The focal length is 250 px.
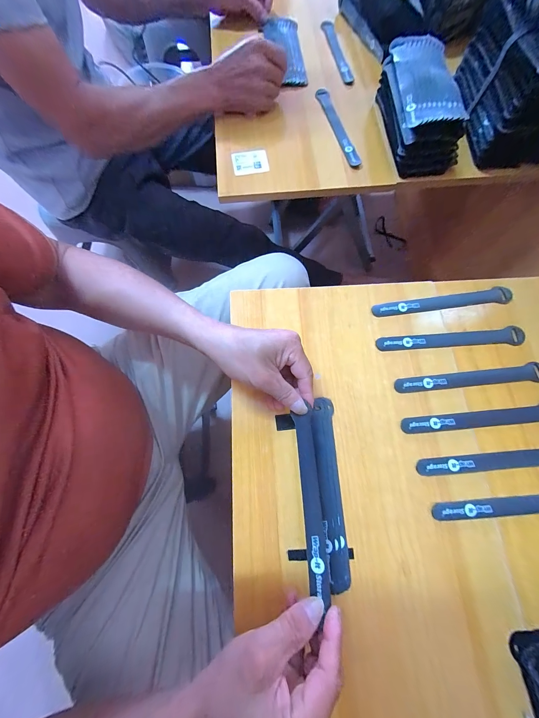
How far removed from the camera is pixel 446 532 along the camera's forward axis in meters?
0.28

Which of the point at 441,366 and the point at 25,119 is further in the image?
the point at 25,119

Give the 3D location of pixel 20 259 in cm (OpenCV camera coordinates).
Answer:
(-24.9, -9.9, 25.2)

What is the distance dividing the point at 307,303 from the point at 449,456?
10.29 inches

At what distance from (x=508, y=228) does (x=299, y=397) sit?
45.58 inches

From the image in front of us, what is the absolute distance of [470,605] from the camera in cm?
26.3

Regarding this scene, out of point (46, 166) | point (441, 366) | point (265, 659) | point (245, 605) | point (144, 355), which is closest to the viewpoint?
point (265, 659)

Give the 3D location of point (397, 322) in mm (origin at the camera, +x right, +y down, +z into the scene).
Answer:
(178, -50, 352)

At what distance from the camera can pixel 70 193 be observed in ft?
1.68

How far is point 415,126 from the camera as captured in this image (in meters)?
0.37

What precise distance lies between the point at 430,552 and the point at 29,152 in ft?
2.79

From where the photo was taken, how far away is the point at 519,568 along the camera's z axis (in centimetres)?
27.1

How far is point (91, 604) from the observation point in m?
0.32

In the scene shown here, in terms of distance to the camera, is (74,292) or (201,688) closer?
(201,688)

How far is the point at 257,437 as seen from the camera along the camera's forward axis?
316mm

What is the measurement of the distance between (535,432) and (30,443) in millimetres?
544

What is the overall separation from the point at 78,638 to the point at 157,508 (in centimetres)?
14.7

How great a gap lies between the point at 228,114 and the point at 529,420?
0.68 meters

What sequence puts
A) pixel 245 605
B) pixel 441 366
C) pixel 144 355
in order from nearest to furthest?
pixel 245 605, pixel 441 366, pixel 144 355

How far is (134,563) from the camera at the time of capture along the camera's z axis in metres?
0.34

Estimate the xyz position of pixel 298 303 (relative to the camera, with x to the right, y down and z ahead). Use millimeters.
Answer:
(41, -80, 362)

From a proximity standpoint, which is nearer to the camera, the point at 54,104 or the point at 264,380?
the point at 264,380

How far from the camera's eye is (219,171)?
1.893ft
